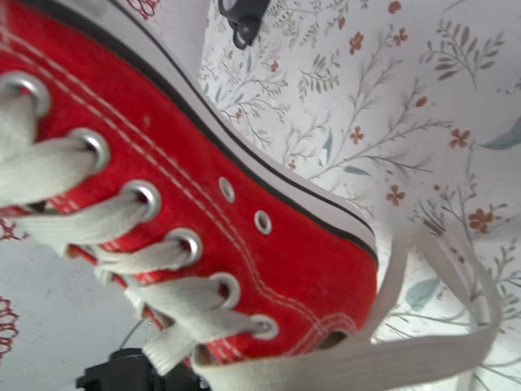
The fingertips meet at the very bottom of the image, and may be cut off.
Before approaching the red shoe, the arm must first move 2.0 in to the left and 2.8 in up.
